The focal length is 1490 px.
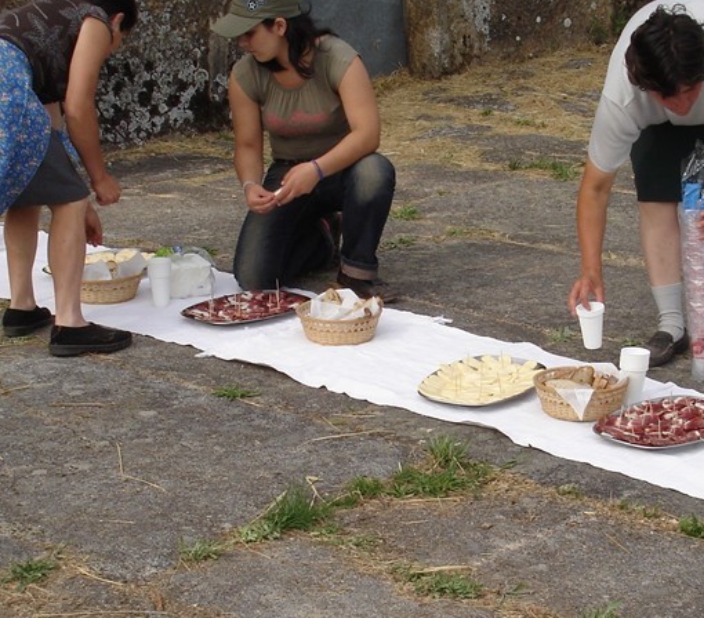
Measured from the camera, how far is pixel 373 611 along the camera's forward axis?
116 inches

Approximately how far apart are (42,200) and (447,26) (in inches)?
215

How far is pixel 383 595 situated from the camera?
302 centimetres

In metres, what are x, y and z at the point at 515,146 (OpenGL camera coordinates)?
(0.88, 0.87, -8.01)

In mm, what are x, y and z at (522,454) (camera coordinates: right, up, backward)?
(436, -372, -3794)

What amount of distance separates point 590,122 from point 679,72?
484 cm

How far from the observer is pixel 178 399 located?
428 cm

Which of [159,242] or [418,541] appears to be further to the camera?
[159,242]

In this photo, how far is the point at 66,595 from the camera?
3038mm

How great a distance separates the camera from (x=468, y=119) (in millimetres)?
8754

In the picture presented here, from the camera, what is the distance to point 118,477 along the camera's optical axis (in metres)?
3.68

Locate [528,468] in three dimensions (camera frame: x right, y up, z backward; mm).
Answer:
(439, -398, -3700)

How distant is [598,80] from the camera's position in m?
9.43

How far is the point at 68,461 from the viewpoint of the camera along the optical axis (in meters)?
3.80

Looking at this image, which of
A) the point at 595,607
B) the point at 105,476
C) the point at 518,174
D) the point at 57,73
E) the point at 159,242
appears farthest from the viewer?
the point at 518,174

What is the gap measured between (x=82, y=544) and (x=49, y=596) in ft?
0.86

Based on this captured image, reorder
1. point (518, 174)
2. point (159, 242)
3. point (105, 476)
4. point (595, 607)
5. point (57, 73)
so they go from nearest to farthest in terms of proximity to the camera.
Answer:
point (595, 607), point (105, 476), point (57, 73), point (159, 242), point (518, 174)

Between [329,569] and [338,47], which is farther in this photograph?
[338,47]

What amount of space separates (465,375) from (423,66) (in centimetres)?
574

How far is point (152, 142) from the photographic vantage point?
8.25 meters

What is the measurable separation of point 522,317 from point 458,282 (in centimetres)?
52

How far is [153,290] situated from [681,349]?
1.83m

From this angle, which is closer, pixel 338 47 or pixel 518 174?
pixel 338 47
